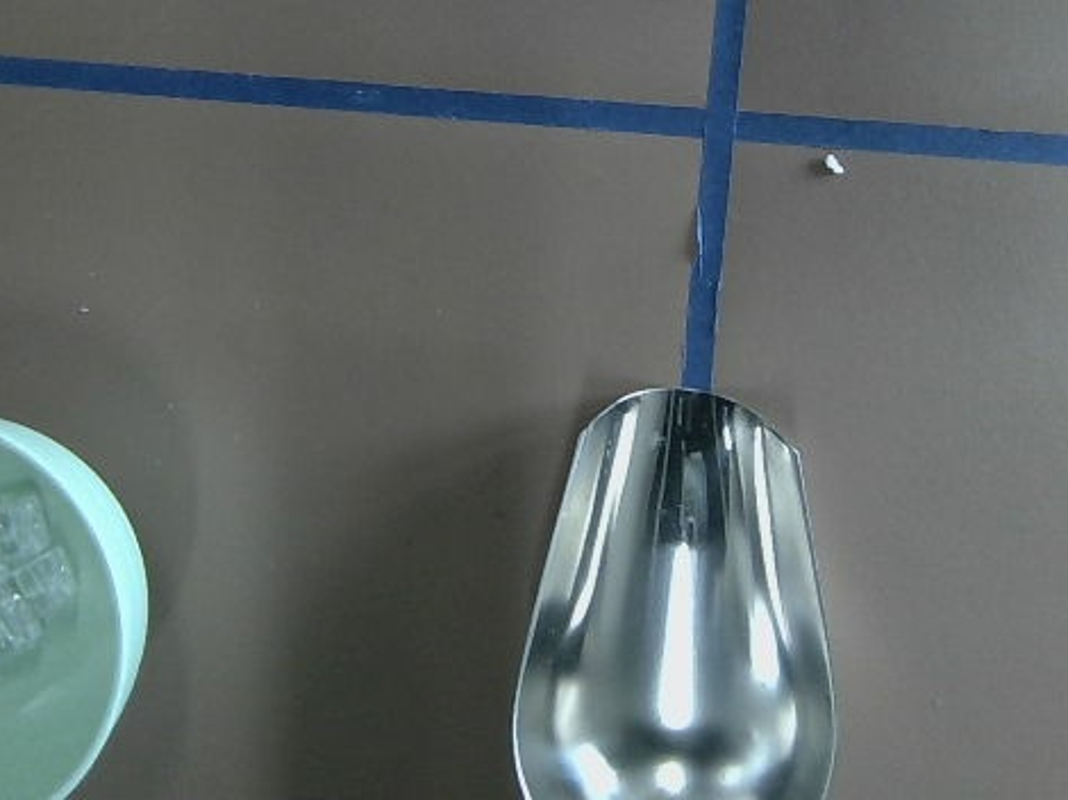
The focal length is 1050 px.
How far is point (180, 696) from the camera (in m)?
0.37
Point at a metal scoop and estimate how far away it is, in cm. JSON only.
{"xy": [676, 669], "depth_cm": 33.6}
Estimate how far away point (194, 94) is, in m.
0.37
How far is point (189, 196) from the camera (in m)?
0.37
